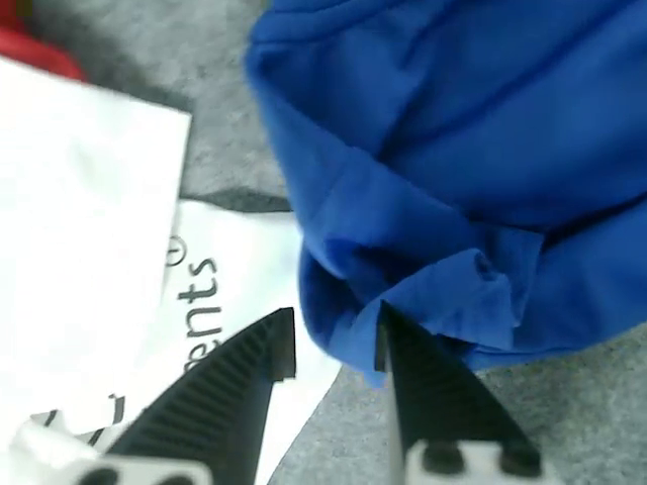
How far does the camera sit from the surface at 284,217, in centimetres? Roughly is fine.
~18 centimetres
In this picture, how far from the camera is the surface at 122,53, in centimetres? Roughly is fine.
~16 centimetres
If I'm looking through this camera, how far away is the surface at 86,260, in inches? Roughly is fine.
~6 inches
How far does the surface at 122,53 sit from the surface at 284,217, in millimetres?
~80 millimetres
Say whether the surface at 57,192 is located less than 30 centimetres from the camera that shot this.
yes
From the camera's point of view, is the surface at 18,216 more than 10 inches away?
no
